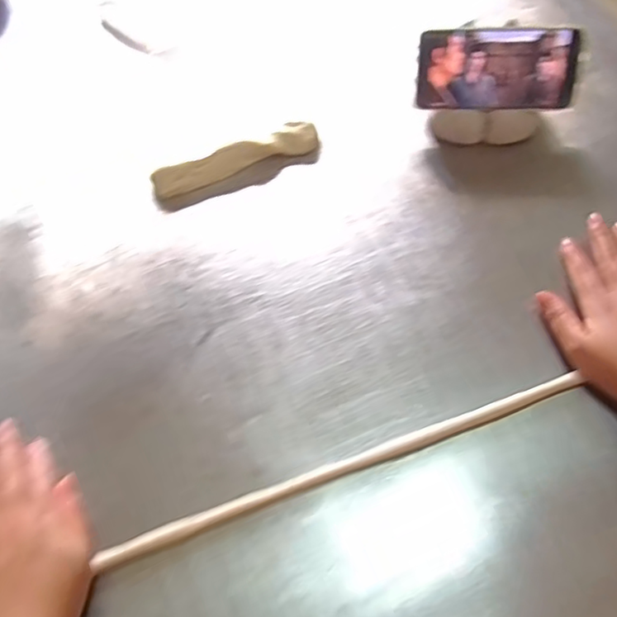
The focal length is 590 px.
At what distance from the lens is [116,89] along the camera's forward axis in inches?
27.16

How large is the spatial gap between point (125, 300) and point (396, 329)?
0.24 m

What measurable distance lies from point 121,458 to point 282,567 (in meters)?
0.14

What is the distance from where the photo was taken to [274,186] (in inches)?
23.35

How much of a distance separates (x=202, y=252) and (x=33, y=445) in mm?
219

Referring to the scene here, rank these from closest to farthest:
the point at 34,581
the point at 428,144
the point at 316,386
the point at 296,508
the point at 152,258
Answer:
1. the point at 34,581
2. the point at 296,508
3. the point at 316,386
4. the point at 152,258
5. the point at 428,144

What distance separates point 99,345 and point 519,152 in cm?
43.8

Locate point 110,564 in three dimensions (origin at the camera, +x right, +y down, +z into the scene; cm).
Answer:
(-13.2, 17.0, 39.3)

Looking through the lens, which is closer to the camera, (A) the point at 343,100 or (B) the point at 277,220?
(B) the point at 277,220

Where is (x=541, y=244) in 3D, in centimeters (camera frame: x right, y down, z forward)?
(20.7, -5.7, 53.3)

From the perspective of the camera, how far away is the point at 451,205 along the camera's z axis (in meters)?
0.56

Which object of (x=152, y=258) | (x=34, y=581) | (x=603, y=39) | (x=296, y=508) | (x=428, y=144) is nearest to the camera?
(x=34, y=581)

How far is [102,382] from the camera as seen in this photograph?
47.5 cm

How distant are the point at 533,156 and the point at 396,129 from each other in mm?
137

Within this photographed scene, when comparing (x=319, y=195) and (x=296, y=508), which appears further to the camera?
(x=319, y=195)

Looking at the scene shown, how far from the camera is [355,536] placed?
408 millimetres

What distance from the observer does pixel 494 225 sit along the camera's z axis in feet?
1.80

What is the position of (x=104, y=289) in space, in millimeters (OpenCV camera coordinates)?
(-182, -17, 526)

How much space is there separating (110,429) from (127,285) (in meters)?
0.14

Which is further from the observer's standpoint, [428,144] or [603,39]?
[603,39]

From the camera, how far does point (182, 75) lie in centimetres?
69.1

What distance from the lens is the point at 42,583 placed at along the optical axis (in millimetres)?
361

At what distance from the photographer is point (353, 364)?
1.575ft
